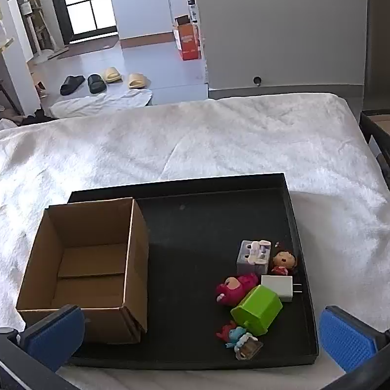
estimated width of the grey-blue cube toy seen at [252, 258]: 4.6 cm.
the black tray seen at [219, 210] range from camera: 63.8 cm.
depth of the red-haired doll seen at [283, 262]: 52.0 cm.
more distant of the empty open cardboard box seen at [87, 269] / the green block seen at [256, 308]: The empty open cardboard box.
